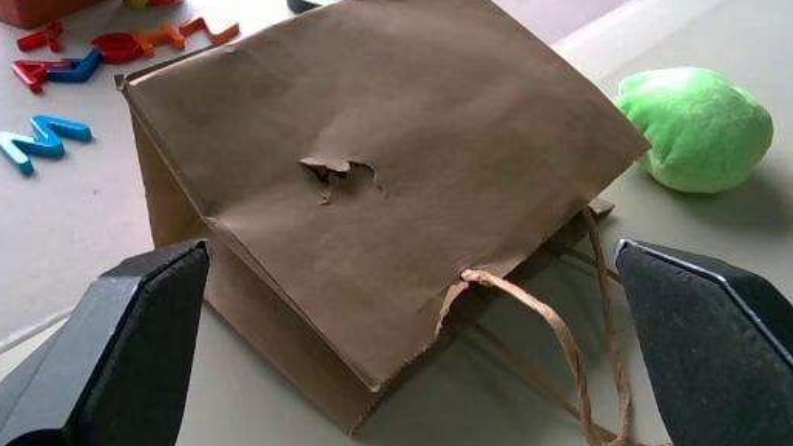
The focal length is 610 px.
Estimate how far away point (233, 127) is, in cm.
24.0
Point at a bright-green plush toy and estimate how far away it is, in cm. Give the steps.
Pixel: (707, 128)
Edges: (694, 68), (694, 192)
Span in the image = 192 - 68 = 124 px
True span ≈ 6.8 cm
Depth = focal length × true span / span in the image = 610 × 6.8 / 124 = 33.5 cm
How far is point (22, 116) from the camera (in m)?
0.399
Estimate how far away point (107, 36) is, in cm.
47.0
